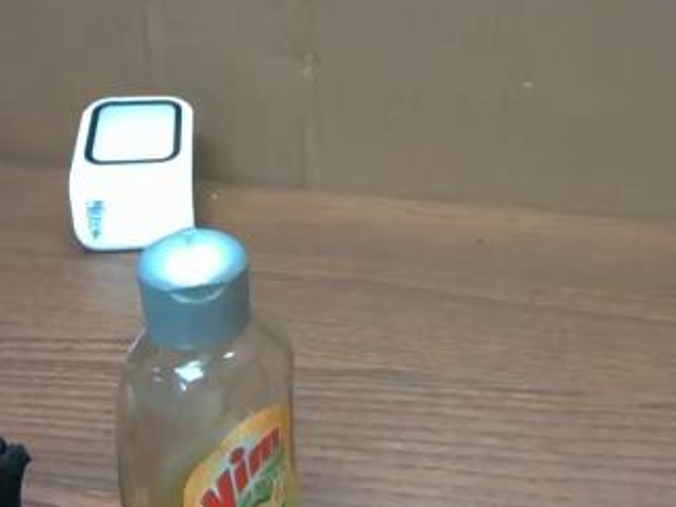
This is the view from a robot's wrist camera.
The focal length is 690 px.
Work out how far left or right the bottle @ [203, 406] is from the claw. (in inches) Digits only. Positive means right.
-2.1

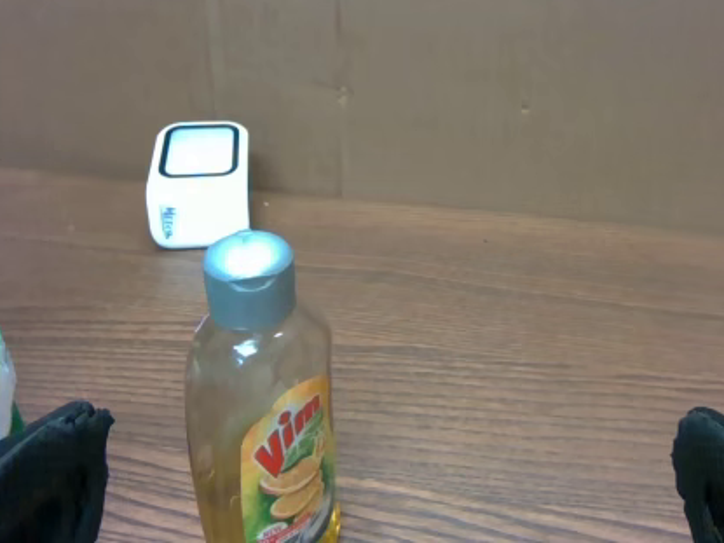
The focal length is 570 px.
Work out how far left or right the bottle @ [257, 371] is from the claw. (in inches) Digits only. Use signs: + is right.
-2.1

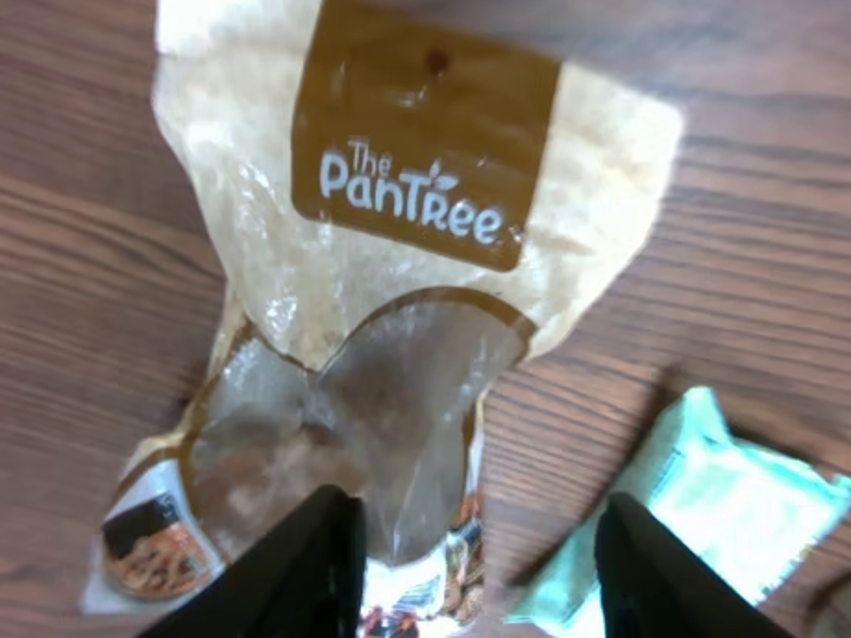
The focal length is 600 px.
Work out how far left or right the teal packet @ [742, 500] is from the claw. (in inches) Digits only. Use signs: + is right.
+3.7

